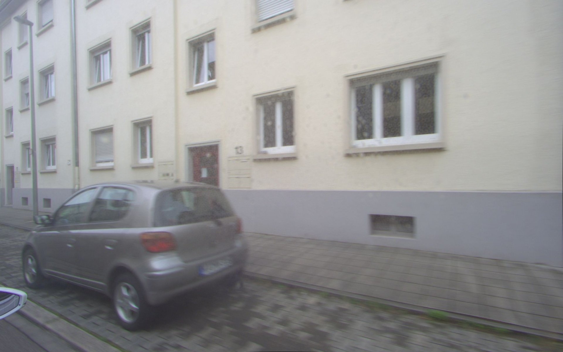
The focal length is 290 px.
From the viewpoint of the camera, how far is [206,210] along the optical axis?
12.9 feet

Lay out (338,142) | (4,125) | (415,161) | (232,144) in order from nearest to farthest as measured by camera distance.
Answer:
(415,161)
(338,142)
(232,144)
(4,125)

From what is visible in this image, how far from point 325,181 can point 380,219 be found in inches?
52.5

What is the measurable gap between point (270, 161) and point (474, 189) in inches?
162

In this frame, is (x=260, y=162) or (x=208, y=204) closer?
(x=208, y=204)

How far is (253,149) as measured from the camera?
7.19 meters

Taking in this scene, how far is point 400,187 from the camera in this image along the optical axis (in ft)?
17.7

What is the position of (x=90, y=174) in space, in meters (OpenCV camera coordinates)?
(-7.75, -0.25, 11.64)

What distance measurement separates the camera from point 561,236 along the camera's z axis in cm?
415

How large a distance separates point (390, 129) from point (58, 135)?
1404 centimetres

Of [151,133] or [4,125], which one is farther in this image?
[4,125]

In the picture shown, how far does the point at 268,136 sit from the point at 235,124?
3.53ft

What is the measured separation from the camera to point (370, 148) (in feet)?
19.3

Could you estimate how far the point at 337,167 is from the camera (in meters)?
6.03

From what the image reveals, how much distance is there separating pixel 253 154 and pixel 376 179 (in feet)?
10.1

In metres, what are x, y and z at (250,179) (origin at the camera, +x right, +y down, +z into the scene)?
(-0.80, -0.05, 7.26)

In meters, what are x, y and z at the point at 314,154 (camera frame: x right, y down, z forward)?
(0.72, -0.57, 6.31)

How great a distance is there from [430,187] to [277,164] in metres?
3.26

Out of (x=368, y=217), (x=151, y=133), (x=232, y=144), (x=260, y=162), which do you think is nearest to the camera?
(x=368, y=217)

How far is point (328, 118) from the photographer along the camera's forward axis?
20.1 feet

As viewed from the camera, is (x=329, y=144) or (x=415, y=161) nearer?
(x=415, y=161)

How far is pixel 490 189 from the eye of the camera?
15.3 ft

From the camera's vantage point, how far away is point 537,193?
4.31 metres
